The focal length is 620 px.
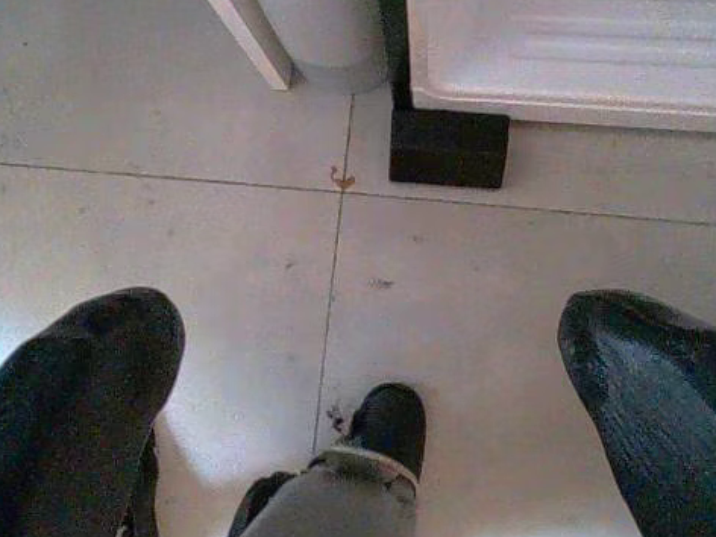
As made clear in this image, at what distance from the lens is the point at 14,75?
0.683 m

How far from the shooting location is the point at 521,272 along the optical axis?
599 mm

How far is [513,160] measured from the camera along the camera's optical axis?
595mm

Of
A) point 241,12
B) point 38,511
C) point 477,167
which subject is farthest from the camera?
point 477,167

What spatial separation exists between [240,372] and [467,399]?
0.231 meters

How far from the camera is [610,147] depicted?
1.918 feet

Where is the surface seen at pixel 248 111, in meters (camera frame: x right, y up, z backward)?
(-0.117, 0.167, -0.646)

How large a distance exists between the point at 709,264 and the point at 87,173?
637 millimetres

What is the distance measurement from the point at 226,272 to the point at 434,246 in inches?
8.52

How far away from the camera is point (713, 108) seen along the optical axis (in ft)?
1.568

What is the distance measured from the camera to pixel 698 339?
0.240 feet

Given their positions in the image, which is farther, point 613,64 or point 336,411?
point 336,411

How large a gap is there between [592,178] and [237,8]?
358 mm

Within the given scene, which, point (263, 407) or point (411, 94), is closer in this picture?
point (411, 94)

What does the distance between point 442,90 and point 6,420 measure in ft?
1.593

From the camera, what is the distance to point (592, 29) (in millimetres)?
486

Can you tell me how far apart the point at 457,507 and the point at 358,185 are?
0.321 metres

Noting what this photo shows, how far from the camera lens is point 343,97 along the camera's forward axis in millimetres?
631

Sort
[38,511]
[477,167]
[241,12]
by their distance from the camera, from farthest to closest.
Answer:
[477,167]
[241,12]
[38,511]

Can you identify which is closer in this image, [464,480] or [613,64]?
[613,64]

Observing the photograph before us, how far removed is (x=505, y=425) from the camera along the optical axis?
23.36 inches

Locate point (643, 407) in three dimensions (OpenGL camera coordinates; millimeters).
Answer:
(36, -17, -79)

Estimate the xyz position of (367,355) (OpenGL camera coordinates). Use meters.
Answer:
(0.009, -0.084, -0.604)
